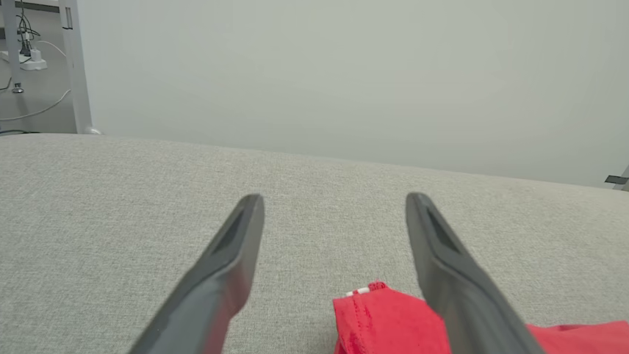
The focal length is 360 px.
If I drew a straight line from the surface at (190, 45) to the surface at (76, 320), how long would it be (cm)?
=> 52
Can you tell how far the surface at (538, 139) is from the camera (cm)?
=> 77
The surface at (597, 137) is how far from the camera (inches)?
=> 31
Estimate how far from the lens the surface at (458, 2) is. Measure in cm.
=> 62
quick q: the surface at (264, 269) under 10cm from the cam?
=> no
